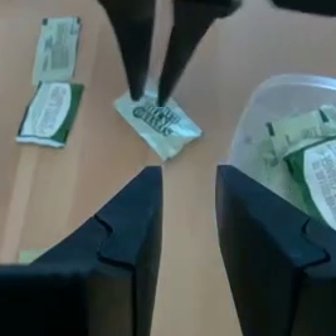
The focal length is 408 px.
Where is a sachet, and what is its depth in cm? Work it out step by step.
Position in the image: (159, 122)
Opposite edges: (139, 135), (175, 101)
Size in pixels = √((175 - 139)² + (135 - 101)²) = 50 px
Physical size ≈ 3.5 cm
Distance from the camera = focal length · physical size / size in pixels = 408 · 3.5 / 50 = 28.6 cm
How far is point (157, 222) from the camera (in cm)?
7.3
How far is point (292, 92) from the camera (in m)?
0.217
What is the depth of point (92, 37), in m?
0.328
